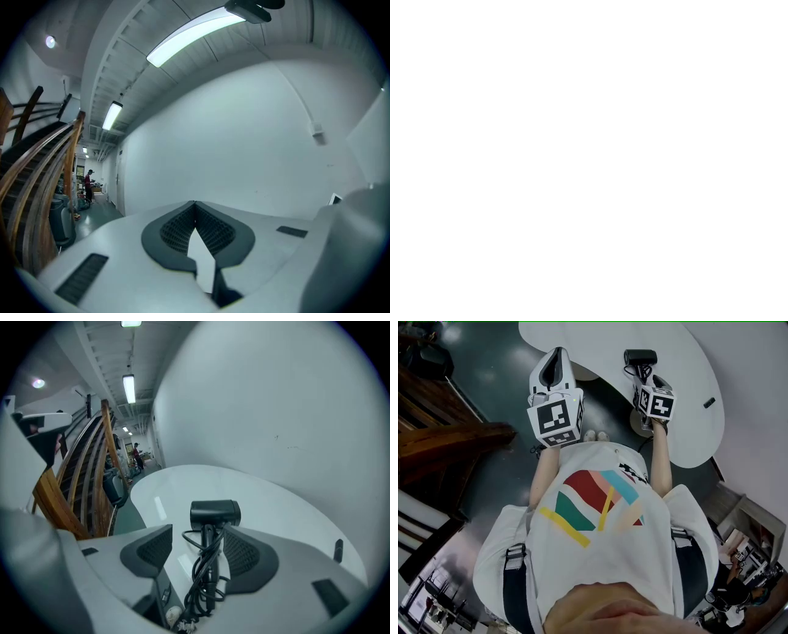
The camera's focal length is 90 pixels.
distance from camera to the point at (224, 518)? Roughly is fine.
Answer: 190 mm.
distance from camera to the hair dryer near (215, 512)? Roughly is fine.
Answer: 195 mm.
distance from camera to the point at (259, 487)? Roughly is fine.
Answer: 380 mm.
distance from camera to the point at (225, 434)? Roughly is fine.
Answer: 561 mm.
